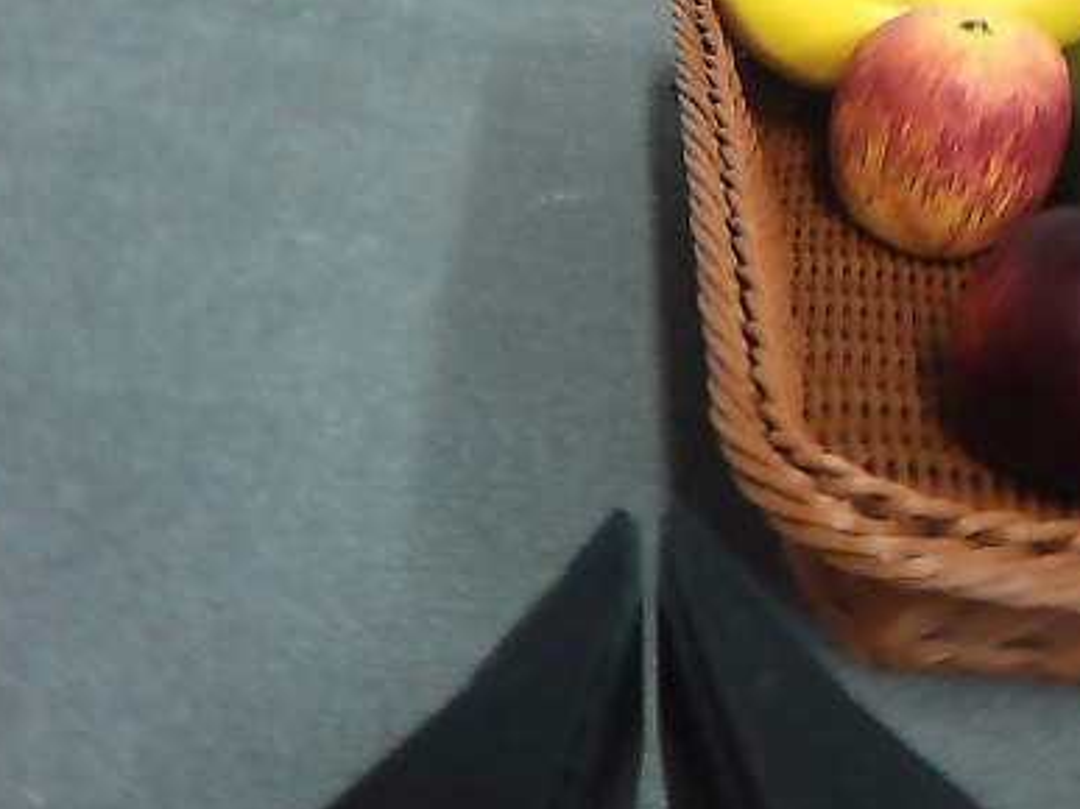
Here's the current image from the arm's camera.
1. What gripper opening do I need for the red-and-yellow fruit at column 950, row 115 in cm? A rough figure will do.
About 7 cm.
